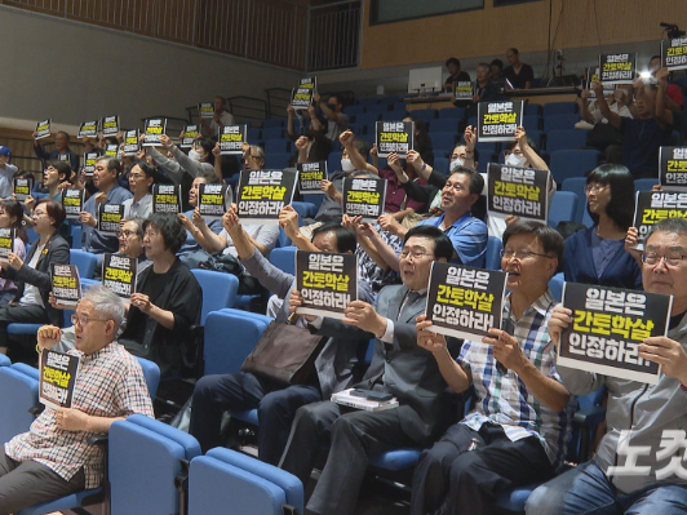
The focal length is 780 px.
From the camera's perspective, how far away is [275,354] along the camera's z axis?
2.92 metres

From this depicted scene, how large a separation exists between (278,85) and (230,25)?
1180 millimetres

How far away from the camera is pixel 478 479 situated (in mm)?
2045

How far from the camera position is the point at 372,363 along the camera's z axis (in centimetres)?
274

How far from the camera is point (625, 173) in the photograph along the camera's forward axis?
3003mm

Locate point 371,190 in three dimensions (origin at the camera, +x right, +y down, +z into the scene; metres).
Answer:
(0.13, -0.30, 3.53)

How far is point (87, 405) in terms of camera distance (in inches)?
100

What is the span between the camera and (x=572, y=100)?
843cm

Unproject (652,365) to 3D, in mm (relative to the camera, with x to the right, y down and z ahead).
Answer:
(706, 248, 1772)

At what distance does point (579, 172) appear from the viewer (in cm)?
548

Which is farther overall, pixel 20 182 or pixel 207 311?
pixel 20 182

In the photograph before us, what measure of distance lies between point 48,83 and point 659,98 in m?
7.99

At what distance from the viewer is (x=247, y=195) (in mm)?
3786

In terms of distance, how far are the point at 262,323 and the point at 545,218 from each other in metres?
1.19

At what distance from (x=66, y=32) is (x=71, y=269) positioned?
780 centimetres

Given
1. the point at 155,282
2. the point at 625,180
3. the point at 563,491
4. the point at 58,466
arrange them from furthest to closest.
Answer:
1. the point at 155,282
2. the point at 625,180
3. the point at 58,466
4. the point at 563,491

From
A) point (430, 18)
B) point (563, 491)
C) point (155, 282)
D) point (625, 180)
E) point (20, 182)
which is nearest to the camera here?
point (563, 491)

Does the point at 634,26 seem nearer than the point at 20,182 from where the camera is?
No

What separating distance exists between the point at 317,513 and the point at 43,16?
31.4 ft

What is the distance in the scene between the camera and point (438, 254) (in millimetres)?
2693

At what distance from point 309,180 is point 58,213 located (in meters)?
1.56

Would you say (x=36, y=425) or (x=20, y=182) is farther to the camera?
(x=20, y=182)

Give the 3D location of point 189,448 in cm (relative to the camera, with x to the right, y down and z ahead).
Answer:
(-42, 52, 212)
